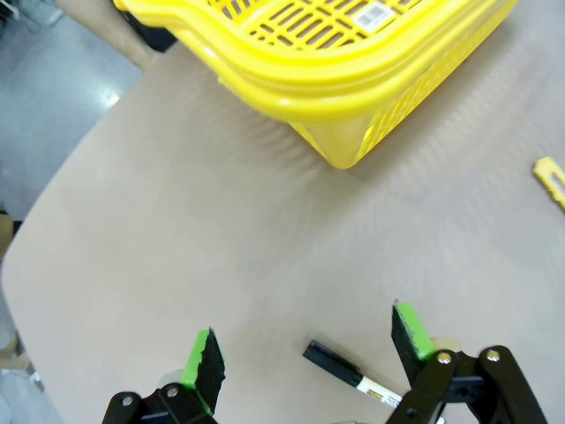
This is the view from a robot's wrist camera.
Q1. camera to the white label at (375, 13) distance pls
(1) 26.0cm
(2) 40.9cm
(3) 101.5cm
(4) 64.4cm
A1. (1)

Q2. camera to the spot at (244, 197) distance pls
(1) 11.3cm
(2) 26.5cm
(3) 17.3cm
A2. (2)

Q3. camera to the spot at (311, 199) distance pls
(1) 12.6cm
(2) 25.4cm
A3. (2)

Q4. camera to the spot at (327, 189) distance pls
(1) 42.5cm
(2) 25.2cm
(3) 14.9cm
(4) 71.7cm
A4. (2)

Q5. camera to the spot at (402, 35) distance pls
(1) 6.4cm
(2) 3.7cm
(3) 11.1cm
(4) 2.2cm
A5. (3)

